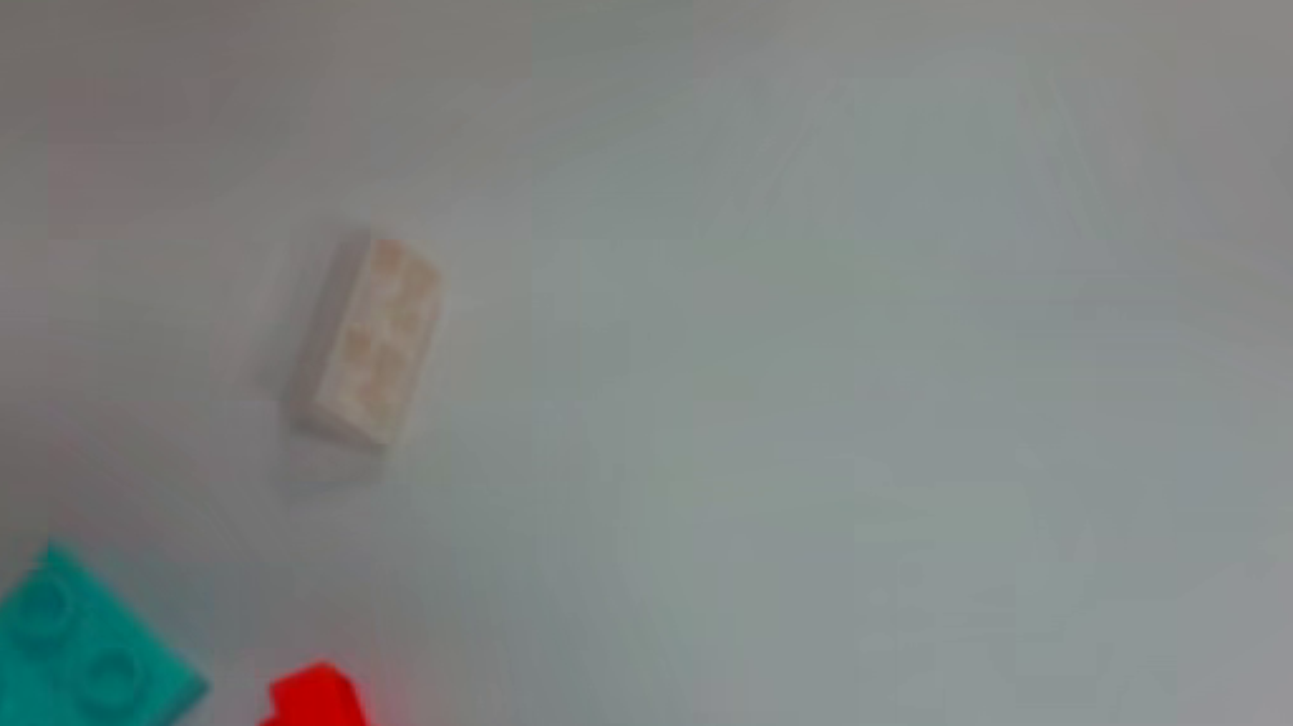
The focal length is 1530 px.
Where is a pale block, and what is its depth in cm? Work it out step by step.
Pixel: (371, 336)
Edges: (344, 434), (413, 250)
Size in pixels = √((413 - 344)² + (434 - 250)²) = 197 px
True size ≈ 3.3 cm
Depth = focal length · true size / size in pixels = 1530 · 3.3 / 197 = 25.6 cm
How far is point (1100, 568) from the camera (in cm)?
24.3
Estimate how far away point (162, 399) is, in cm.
25.7
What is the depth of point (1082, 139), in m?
0.263
